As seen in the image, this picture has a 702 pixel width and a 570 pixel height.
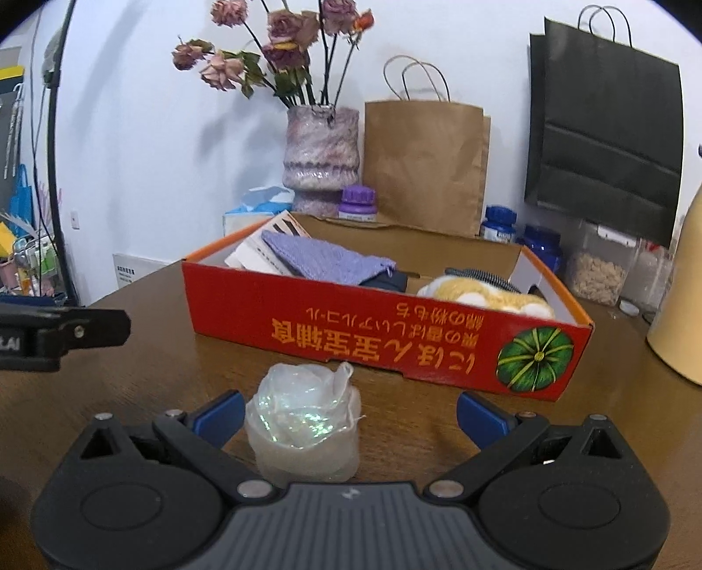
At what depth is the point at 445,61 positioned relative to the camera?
0.425 m

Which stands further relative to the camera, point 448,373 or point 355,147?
point 355,147

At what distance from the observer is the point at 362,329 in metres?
0.226

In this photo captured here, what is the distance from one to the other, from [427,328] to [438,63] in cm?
51.5

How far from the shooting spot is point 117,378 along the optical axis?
207mm

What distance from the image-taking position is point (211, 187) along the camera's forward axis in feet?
2.325

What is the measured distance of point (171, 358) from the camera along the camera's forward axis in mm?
239

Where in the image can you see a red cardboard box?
(377, 337)

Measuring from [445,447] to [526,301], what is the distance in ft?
0.387

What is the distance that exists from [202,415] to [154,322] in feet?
0.818

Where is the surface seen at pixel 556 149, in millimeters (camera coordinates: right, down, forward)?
(287, -236, 348)

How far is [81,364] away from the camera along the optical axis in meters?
0.214

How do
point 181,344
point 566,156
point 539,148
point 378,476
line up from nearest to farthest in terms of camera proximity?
point 378,476 → point 181,344 → point 566,156 → point 539,148

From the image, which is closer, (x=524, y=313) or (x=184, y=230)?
(x=524, y=313)

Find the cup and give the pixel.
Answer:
(304, 423)

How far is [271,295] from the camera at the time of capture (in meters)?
0.231

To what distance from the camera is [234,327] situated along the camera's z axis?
0.256 m

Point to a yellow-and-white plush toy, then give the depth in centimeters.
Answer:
(487, 301), 21.2 centimeters

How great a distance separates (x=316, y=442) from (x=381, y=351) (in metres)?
0.130

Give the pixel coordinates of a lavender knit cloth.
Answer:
(324, 260)

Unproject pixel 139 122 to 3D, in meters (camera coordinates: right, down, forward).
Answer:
(-0.638, -0.583, 0.695)
